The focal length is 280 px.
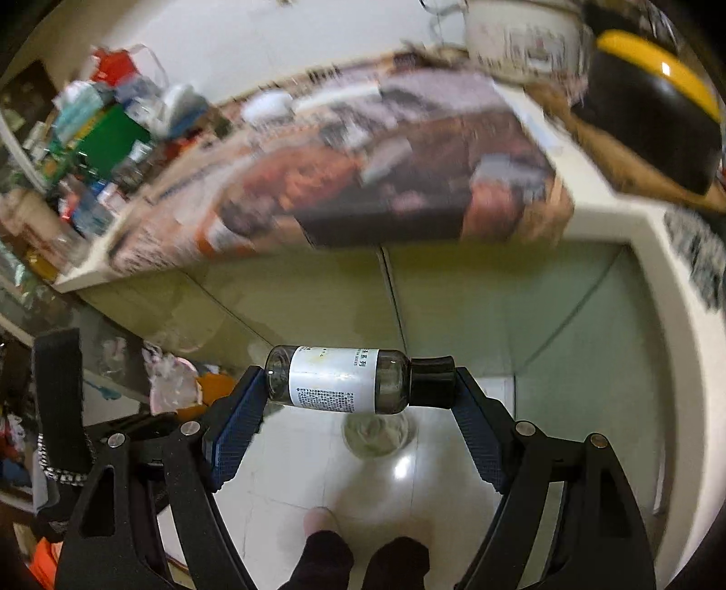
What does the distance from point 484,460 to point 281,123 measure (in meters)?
0.53

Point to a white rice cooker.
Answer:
[521,32]

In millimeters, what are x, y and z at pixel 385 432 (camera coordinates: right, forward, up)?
(95, 781, -403)

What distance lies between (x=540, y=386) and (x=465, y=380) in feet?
2.06

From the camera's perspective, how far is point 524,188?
0.20 metres

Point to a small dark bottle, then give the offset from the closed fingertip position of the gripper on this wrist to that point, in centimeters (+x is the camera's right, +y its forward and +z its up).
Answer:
(344, 379), offset (-0.4, -3.1, 0.8)

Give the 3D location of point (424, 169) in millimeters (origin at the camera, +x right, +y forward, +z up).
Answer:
(69, 246, 128)

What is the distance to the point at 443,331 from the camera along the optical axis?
1.632 ft

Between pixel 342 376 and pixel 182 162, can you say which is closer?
pixel 342 376

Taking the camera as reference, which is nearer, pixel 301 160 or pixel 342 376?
pixel 342 376

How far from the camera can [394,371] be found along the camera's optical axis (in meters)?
0.10

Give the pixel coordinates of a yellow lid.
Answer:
[656,63]

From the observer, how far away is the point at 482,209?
0.21 meters

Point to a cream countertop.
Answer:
(603, 223)

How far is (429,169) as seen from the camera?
24.4cm

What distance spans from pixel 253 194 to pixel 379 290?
8.34 inches

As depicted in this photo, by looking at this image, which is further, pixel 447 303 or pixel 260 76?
pixel 260 76

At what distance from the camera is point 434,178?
0.24 meters

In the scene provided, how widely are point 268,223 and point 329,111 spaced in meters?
0.27

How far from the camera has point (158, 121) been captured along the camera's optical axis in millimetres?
466

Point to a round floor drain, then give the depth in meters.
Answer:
(376, 433), 0.788 meters

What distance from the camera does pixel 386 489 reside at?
724 millimetres
